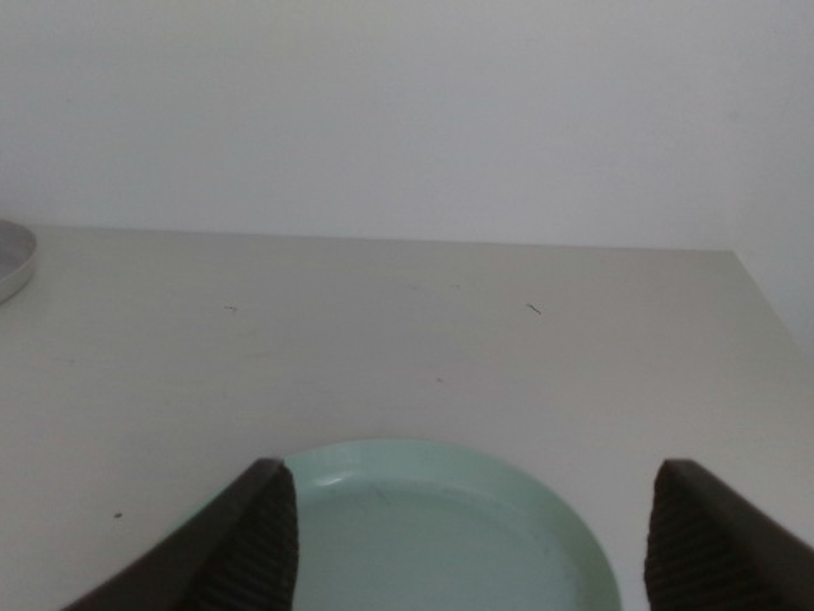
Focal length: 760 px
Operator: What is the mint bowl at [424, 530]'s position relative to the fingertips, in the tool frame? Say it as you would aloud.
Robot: left: zero inches, then down: five inches, then forward: seven inches
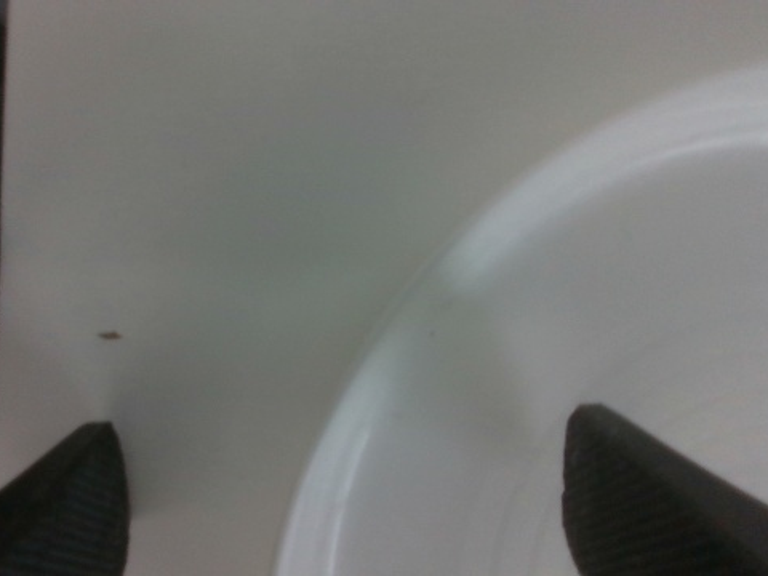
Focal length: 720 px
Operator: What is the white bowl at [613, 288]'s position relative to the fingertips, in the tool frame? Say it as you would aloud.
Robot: right: two inches, then up: one inch, then forward: one inch
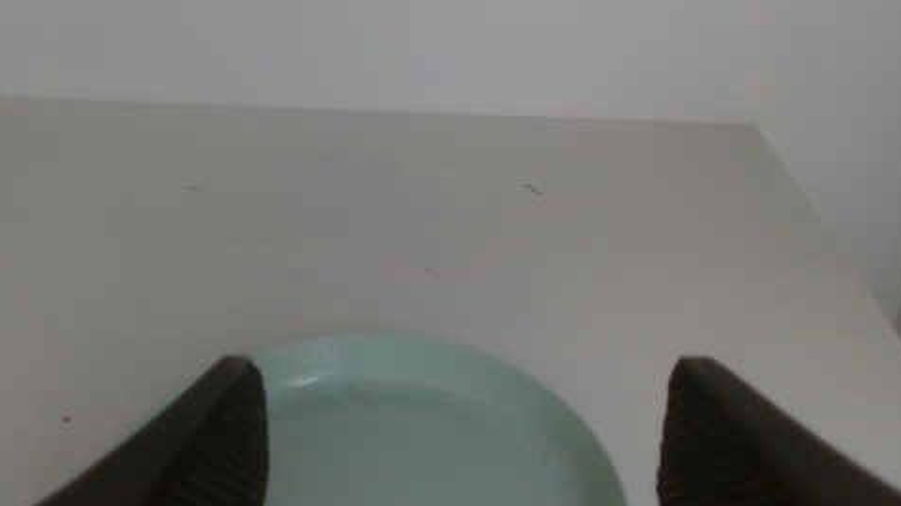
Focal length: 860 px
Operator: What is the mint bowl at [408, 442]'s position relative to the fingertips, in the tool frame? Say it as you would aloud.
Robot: left: zero inches, then down: five inches, then forward: seven inches
